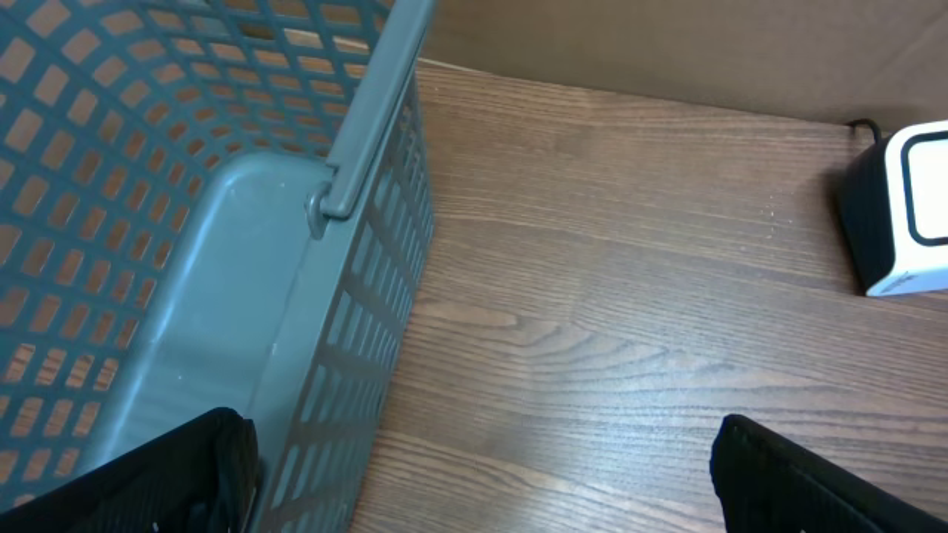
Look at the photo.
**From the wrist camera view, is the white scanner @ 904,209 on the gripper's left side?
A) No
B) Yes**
A

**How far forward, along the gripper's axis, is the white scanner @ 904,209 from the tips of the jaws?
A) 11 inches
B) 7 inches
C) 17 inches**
A

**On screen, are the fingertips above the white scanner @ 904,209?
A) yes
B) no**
B

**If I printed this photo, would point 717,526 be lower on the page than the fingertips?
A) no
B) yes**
B

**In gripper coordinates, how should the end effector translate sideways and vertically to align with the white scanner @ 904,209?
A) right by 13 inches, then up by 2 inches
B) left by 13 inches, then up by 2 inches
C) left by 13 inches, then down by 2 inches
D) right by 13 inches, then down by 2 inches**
D

